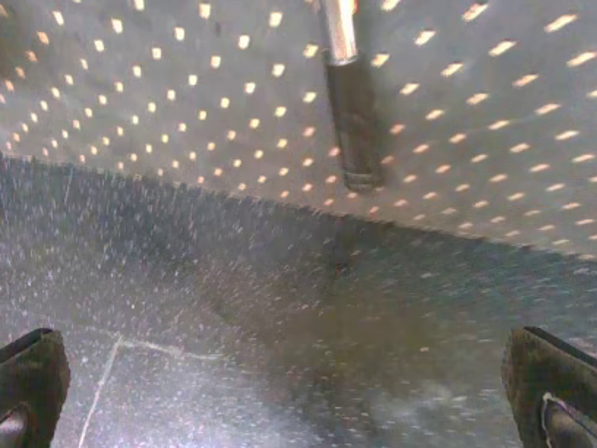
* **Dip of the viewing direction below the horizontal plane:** 69 deg
